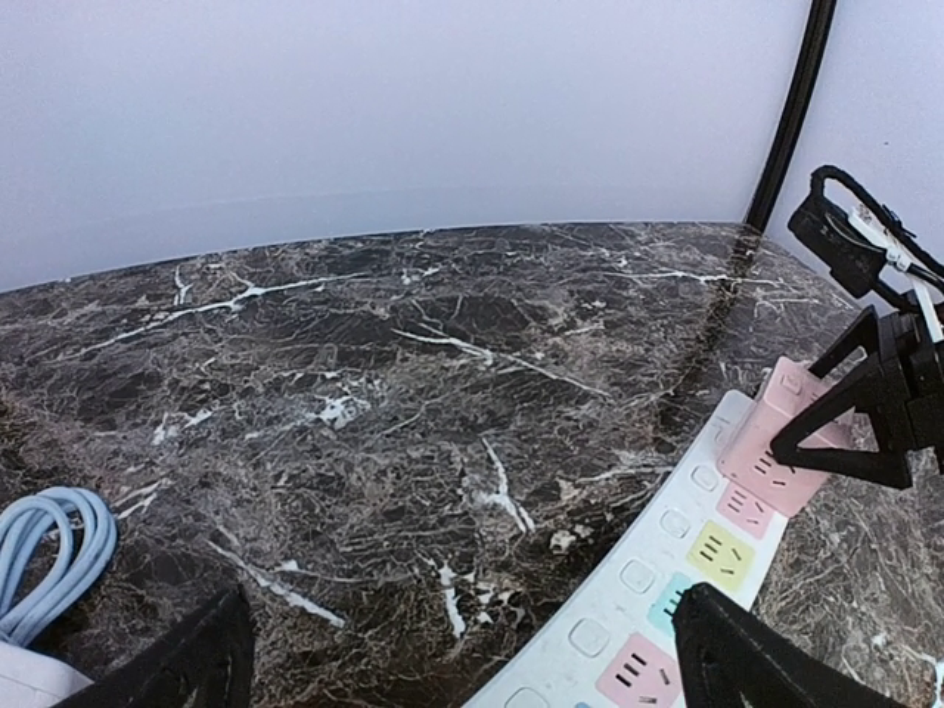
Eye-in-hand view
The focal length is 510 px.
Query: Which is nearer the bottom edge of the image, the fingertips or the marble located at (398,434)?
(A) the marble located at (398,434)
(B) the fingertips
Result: B
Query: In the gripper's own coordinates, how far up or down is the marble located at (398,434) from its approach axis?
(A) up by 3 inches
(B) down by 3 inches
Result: B
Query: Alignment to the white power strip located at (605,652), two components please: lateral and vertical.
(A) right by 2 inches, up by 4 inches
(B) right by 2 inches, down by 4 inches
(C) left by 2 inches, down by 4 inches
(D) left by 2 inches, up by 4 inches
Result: B
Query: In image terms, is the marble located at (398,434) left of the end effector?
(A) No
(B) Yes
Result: B
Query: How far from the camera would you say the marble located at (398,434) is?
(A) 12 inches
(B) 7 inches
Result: A
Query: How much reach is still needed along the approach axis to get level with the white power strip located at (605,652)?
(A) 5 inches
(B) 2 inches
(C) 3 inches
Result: B
